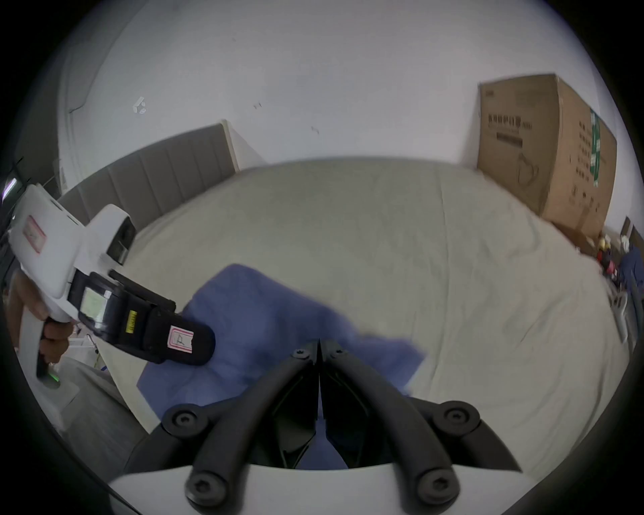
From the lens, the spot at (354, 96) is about 74.3 cm away.
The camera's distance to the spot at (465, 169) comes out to 69.6 cm.
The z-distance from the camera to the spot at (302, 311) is 17.8 cm.
